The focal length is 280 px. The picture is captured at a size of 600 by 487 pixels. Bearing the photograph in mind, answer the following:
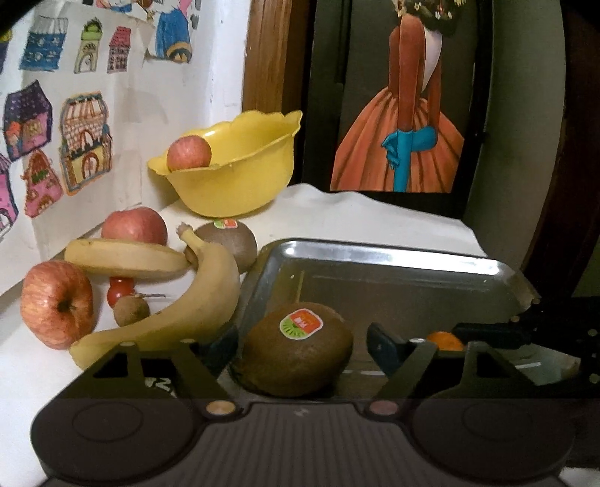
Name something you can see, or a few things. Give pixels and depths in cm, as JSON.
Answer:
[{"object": "metal tray", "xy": [393, 259], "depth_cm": 29.1}, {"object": "apple", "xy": [189, 152], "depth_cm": 33.5}, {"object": "cherry tomato", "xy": [120, 292], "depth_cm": 18.9}, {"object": "brown kiwi", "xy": [296, 348], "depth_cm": 12.6}, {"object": "yellow bowl", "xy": [232, 176], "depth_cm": 29.6}, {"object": "small brown fruit", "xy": [131, 311], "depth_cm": 17.2}]

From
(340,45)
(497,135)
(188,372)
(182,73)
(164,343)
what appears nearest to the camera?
(188,372)

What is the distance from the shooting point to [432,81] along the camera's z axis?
73.3cm

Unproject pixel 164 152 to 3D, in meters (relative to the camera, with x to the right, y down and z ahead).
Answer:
(-0.211, -0.164, 0.366)

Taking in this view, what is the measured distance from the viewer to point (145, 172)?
333mm

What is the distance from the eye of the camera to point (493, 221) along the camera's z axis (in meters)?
1.127

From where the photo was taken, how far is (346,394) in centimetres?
15.6

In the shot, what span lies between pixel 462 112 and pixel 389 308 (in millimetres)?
1037

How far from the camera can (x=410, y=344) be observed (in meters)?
0.107

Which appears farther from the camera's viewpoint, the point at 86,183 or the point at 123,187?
the point at 123,187

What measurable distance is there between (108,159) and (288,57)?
1.264 ft

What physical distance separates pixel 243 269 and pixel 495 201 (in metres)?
1.370

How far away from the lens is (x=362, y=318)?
217mm

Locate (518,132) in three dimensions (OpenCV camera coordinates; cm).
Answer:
(98.7, -58.2, 88.1)

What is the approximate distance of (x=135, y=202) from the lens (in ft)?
1.069

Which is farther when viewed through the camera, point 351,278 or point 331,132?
point 331,132

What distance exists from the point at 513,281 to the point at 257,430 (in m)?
0.338

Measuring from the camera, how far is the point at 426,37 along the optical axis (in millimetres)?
633
